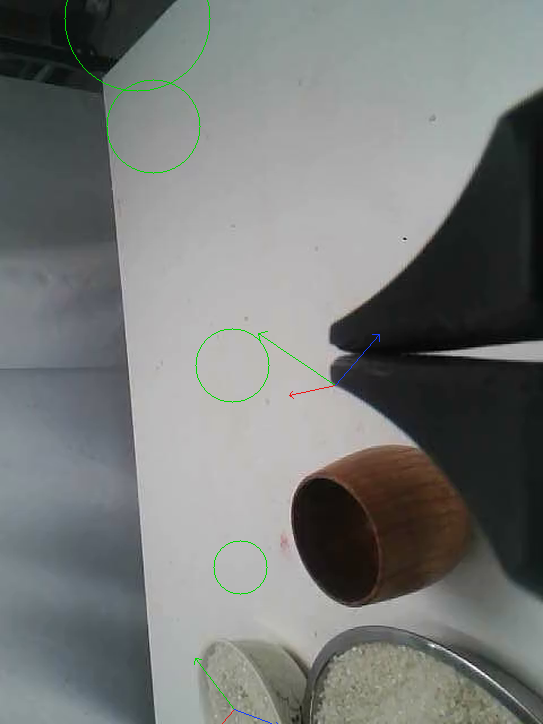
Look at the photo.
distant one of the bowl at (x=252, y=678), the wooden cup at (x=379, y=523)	The bowl.
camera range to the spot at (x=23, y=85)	78.9 cm.
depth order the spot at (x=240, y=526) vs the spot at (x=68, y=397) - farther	The spot at (x=68, y=397).
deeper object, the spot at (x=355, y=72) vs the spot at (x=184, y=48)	The spot at (x=184, y=48).
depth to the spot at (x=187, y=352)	54.2 cm.
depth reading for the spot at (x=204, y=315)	51.0 cm.
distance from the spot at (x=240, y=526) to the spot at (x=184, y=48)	42.5 cm.
